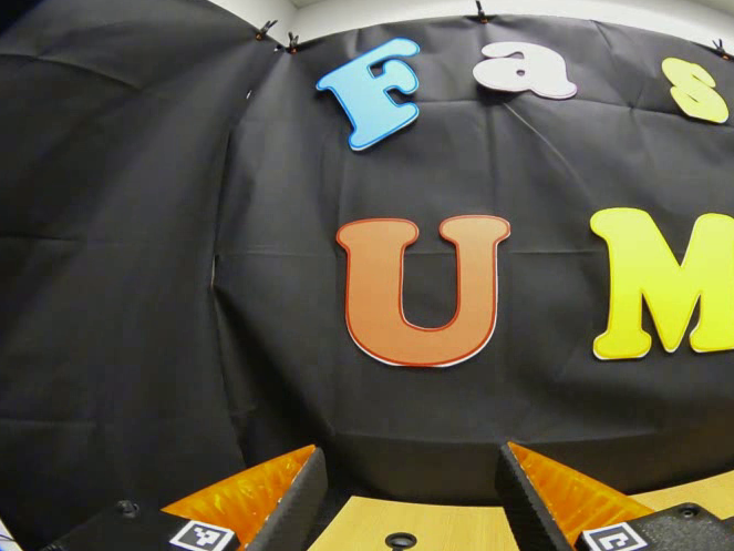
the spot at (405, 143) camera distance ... 68.3 cm
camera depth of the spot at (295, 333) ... 65.8 cm
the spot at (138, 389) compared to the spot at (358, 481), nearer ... the spot at (138, 389)
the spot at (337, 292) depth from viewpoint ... 66.7 cm
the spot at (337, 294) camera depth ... 66.5 cm
